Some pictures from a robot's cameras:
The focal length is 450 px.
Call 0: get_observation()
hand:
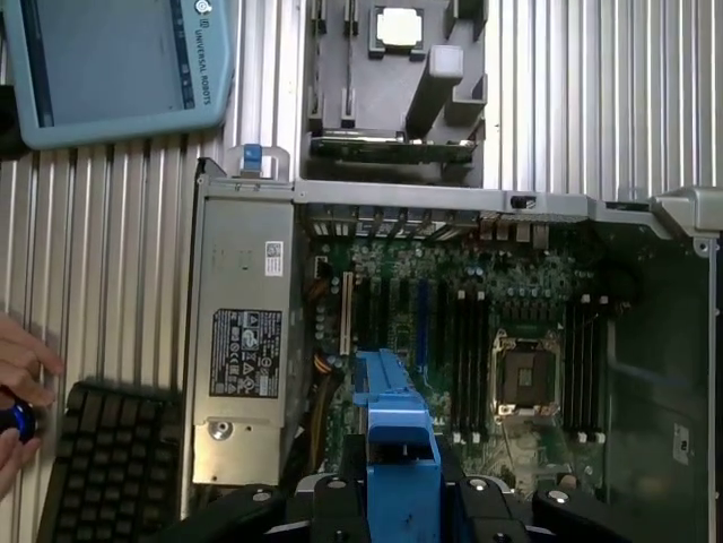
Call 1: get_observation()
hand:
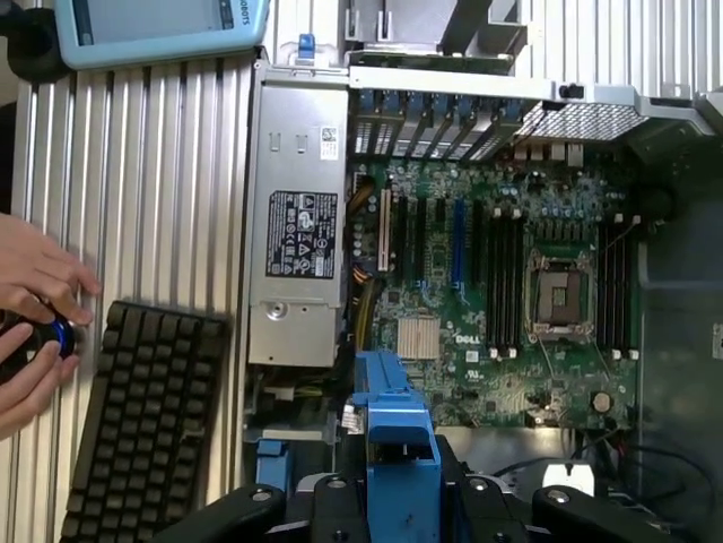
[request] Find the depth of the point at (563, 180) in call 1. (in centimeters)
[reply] 49.1
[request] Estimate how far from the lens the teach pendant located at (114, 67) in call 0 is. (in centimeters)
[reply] 46.5
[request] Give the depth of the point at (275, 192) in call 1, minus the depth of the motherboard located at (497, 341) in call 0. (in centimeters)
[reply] -15.1
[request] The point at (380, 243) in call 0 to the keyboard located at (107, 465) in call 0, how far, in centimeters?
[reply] 35.9
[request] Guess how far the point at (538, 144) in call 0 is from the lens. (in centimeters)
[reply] 51.3
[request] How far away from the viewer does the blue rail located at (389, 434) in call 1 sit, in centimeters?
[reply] 11.1
